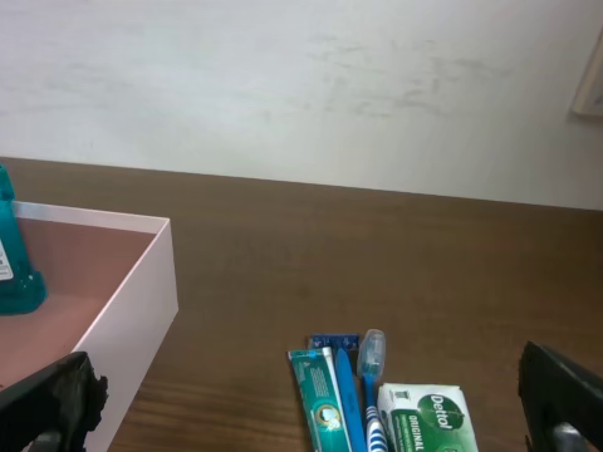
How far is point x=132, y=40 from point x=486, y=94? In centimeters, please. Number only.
49.3

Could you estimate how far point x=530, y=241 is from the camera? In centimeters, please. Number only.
53.4

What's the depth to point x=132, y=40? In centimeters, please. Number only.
54.8

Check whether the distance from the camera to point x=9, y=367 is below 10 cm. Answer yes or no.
No.

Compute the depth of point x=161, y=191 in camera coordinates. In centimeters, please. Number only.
56.9

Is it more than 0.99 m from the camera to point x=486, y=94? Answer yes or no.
No.

